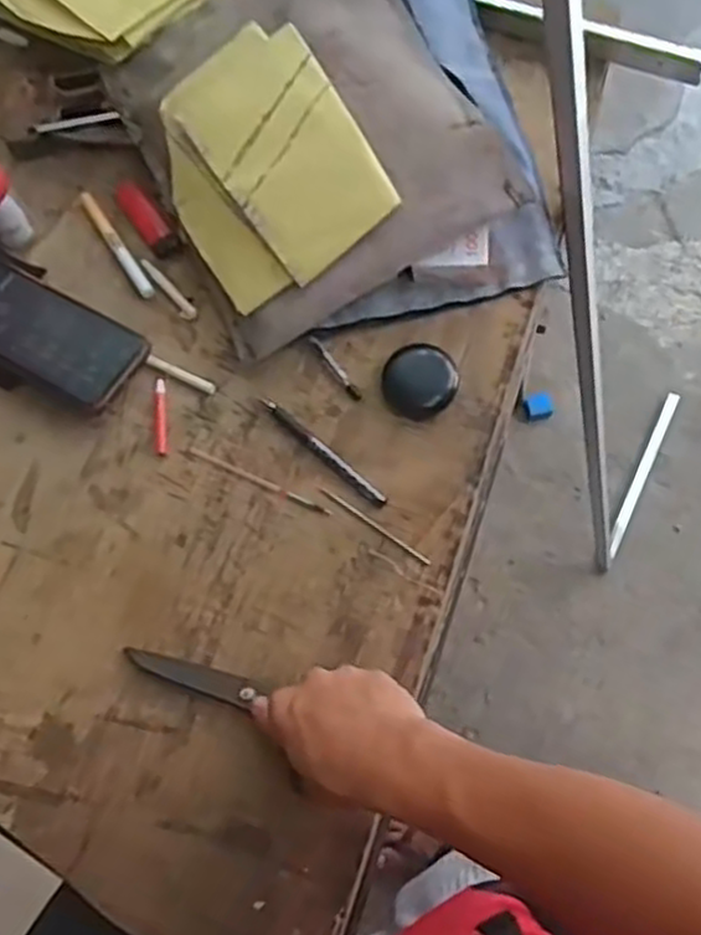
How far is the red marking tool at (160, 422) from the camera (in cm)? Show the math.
Edges: (158, 378), (162, 457)
Physical size parallel to the image plane ≈ 6.5 cm
Size in pixels = √((162 − 158)² + (457 − 378)²) = 79 px
Focal length ≈ 820 px
Distance = focal length × physical size / size in pixels = 820 × 6.5 / 79 = 67.5 cm
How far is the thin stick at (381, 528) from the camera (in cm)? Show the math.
Edges: (319, 487), (431, 565)
Physical size parallel to the image plane ≈ 10.7 cm
Size in pixels = √((431 − 319)² + (565 − 487)²) = 136 px
Distance = focal length × physical size / size in pixels = 820 × 10.7 / 136 = 64.5 cm
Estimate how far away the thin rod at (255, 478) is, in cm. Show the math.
Edges: (185, 449), (328, 513)
Physical size parallel to the image plane ≈ 12.6 cm
Size in pixels = √((328 − 185)² + (513 − 449)²) = 157 px
Distance = focal length × physical size / size in pixels = 820 × 12.6 / 157 = 65.8 cm
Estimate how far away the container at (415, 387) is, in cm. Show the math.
Edges: (379, 382), (460, 382)
Physical size parallel to the image plane ≈ 6.6 cm
Size in pixels = 460 − 379 = 81 px
Distance = focal length × physical size / size in pixels = 820 × 6.6 / 81 = 66.8 cm
